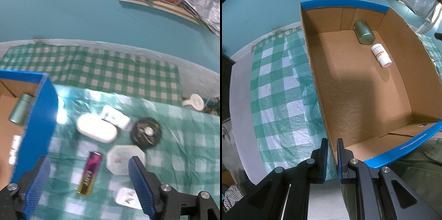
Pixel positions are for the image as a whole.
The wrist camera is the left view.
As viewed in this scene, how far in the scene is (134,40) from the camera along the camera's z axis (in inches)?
28.33

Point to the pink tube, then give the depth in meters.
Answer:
(90,173), 0.232 meters

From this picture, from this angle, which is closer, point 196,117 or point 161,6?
point 196,117

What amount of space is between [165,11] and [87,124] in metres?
0.62

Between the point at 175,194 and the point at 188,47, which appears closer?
the point at 175,194

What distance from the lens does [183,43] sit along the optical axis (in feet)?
2.15

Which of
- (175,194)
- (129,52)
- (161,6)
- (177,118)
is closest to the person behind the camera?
(175,194)

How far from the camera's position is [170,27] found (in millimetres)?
587

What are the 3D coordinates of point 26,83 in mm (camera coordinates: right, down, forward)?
(-141, -49, 215)

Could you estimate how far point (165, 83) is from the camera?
2.441 ft

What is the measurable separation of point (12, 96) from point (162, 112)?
1.121 ft

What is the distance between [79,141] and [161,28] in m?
0.67

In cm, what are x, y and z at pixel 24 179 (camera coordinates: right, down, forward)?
(-5.2, 4.3, 7.1)

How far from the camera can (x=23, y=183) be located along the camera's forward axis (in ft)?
0.22

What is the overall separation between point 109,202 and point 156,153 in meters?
0.13

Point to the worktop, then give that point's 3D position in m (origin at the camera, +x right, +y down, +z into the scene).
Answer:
(177, 181), at (0.141, 0.138, 0.244)

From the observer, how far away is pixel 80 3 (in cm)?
54.5

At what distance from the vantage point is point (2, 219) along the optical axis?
0.123 ft

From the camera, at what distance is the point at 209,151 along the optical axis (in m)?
0.27
